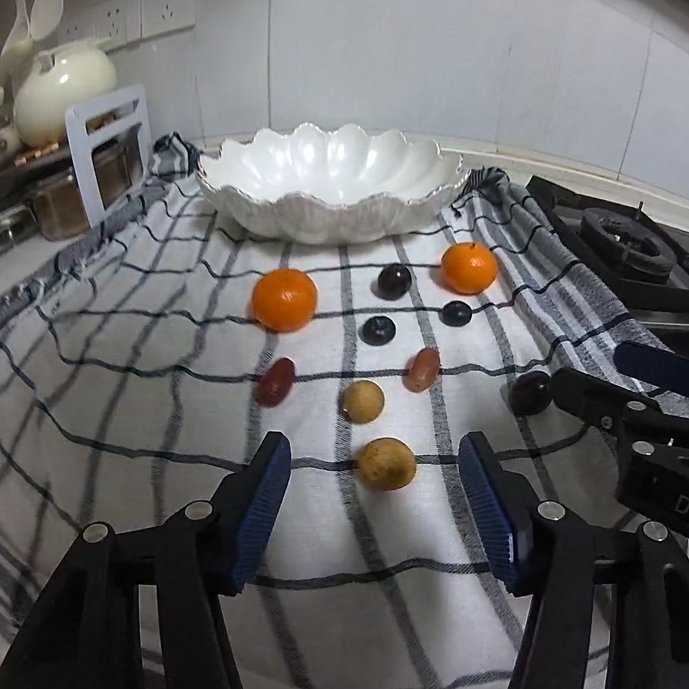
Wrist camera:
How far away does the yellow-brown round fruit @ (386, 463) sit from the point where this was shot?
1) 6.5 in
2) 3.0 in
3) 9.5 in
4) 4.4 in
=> 1)
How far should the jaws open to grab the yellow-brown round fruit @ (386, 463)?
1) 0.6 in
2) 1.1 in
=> 2)
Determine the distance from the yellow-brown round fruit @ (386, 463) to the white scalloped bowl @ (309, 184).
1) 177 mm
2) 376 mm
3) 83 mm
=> 2)
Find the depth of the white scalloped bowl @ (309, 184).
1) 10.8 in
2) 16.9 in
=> 2)
